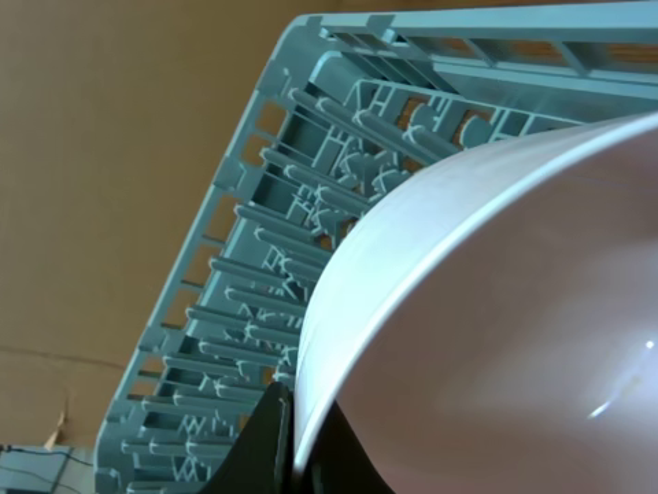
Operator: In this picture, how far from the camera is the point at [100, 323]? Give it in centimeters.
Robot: roughly 57.0 centimeters
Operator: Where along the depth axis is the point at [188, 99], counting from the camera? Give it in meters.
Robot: roughly 0.519 meters
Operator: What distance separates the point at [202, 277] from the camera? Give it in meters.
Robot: roughly 0.446 meters
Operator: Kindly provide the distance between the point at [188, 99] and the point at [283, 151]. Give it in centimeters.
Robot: roughly 17.4 centimeters
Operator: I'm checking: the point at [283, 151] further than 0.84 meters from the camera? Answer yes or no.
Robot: no
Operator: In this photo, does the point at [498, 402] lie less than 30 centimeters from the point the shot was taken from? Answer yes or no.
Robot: yes
